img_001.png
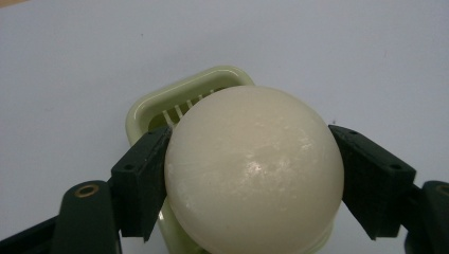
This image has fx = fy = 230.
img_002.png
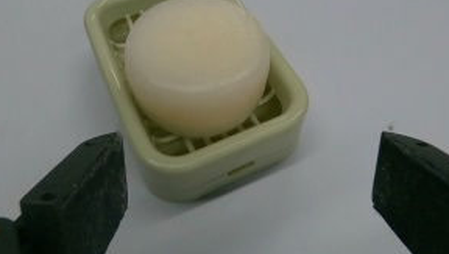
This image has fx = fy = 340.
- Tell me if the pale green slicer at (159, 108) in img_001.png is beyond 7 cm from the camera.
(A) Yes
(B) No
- A
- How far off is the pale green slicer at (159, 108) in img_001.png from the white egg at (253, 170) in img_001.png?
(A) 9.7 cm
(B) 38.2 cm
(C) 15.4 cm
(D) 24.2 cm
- A
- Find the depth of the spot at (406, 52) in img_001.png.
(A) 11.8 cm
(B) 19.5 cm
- B
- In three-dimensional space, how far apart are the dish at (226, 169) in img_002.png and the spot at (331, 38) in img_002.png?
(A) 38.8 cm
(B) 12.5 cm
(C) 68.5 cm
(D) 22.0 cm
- B
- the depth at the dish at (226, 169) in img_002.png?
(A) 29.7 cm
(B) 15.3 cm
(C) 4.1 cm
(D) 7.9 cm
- B
